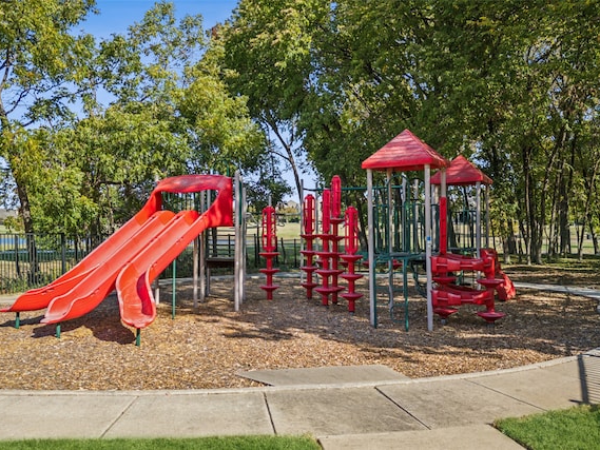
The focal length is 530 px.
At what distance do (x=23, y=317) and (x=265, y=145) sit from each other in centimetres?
1909

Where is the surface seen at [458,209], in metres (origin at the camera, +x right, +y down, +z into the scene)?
(7.46, -0.75, 25.24)

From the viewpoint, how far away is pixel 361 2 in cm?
1908

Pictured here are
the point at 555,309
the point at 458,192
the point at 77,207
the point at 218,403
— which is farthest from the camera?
the point at 458,192

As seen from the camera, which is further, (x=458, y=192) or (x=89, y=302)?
(x=458, y=192)

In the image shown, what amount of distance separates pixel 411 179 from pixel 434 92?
12.2 ft

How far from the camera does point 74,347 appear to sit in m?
8.18

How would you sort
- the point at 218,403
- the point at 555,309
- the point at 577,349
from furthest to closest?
1. the point at 555,309
2. the point at 577,349
3. the point at 218,403

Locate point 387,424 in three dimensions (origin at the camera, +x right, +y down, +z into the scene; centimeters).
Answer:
(79, 179, 480)

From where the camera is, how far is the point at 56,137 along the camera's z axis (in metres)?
16.1

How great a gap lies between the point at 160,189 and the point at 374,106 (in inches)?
555

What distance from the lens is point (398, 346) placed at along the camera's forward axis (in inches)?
331

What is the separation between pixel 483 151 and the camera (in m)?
25.1

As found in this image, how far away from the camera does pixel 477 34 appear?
55.4 ft

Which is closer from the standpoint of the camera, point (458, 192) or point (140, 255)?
point (140, 255)

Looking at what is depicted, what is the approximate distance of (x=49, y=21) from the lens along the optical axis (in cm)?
1628

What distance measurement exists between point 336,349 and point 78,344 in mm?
4079

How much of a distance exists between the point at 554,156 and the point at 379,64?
11683 millimetres

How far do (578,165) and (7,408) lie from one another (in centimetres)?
3405

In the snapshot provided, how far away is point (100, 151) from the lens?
56.0 feet

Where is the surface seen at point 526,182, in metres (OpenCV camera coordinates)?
(10.46, -1.95, 24.75)

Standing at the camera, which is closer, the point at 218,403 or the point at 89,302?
the point at 218,403

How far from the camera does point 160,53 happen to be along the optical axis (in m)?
23.0
